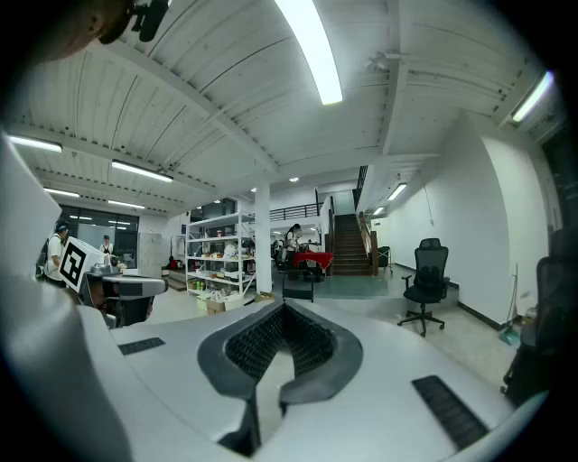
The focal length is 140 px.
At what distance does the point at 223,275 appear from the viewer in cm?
247.8

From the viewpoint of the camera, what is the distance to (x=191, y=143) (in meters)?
1.706

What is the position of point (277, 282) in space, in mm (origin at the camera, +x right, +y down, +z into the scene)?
(-234, 1261, 3418)

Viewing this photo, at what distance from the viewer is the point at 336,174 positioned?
22.705 feet

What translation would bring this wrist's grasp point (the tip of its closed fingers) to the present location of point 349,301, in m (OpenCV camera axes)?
(1.059, 1.089, 1.944)

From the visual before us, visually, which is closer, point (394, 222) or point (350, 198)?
point (394, 222)

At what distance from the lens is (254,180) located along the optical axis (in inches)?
115.09

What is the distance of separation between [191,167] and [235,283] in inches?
99.10

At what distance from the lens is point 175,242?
17.109 ft

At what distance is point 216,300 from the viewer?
6.890ft

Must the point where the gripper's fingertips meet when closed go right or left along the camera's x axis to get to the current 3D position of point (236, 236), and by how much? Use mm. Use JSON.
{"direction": "left", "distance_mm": 903}

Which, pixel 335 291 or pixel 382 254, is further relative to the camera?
pixel 382 254

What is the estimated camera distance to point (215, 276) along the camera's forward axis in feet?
8.382

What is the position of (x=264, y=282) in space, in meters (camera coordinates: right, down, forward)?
(-0.449, 0.967, 2.606)

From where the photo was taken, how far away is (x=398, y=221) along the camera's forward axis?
4056mm

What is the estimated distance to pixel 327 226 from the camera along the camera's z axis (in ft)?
16.174

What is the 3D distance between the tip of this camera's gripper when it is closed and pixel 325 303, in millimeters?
2514

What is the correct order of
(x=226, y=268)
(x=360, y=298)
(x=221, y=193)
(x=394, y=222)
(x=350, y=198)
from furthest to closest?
(x=350, y=198)
(x=394, y=222)
(x=221, y=193)
(x=226, y=268)
(x=360, y=298)

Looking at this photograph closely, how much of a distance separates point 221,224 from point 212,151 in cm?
168.7

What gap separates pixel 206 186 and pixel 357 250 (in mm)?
5296

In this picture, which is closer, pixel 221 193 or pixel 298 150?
pixel 298 150

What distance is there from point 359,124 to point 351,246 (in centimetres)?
431.9

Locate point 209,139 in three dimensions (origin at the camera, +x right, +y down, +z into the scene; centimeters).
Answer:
(-119.6, -148.4, 170.8)

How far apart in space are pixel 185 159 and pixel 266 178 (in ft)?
5.514

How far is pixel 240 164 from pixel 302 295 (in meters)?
2.710

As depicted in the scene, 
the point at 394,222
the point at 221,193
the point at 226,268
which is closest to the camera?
the point at 226,268

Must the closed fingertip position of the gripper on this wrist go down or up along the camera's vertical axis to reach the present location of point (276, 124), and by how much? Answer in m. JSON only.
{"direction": "up", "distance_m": 1.608}
